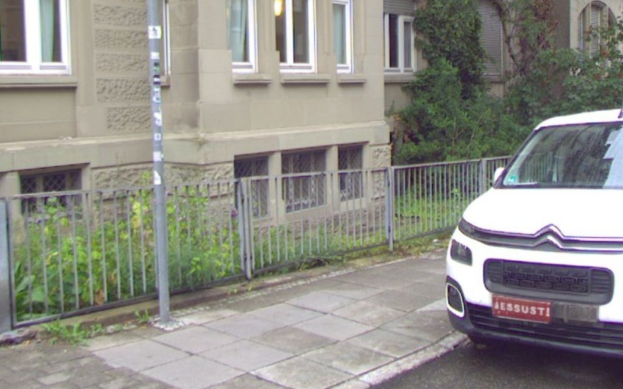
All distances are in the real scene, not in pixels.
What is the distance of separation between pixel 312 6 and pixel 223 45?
2.30 m

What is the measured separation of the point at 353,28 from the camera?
40.2ft

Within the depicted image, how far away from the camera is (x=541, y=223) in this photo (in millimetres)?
4825

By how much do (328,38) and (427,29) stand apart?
4.82 metres

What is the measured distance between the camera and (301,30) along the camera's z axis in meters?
13.1

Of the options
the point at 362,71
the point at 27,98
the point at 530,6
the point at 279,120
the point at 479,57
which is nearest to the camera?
the point at 27,98

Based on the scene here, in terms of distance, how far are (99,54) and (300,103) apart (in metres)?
3.08

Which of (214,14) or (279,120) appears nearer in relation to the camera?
(214,14)

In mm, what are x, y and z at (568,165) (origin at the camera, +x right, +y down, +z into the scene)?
(2363, -269, 6911)

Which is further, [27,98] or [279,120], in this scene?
[279,120]

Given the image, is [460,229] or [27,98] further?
[27,98]

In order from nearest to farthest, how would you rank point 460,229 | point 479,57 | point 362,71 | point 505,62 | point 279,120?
point 460,229, point 279,120, point 362,71, point 479,57, point 505,62

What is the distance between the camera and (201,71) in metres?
9.55

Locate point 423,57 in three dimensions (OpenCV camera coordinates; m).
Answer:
(2.39, -2.84, 15.78)

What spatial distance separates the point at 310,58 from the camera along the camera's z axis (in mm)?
11615

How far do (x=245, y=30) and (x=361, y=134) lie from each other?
2.73 meters

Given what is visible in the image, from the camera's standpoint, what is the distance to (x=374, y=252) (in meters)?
8.74

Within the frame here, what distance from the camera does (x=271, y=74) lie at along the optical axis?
34.4 feet

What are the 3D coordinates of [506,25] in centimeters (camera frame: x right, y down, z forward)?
(412, -344, 1558)

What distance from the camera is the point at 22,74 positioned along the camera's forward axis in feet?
28.9

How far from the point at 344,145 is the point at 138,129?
11.5 feet

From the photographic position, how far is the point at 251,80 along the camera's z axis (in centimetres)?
1018

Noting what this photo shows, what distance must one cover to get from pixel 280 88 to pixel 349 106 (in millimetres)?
1669
